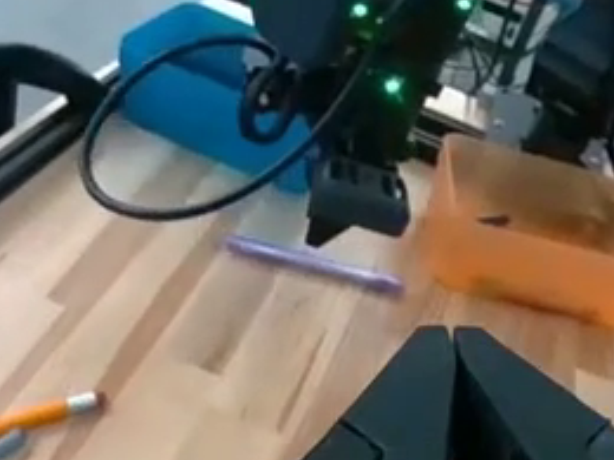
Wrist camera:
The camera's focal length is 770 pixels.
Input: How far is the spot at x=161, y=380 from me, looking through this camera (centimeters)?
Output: I'd estimate 43.8 cm.
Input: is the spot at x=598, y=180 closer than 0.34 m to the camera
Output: no
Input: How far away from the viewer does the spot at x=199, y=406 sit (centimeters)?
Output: 42.9 cm from the camera.
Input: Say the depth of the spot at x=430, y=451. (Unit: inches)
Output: Estimated at 2.7 in.
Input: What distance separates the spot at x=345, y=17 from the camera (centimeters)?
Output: 38.1 cm, roughly.
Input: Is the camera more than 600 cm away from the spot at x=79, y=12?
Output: no
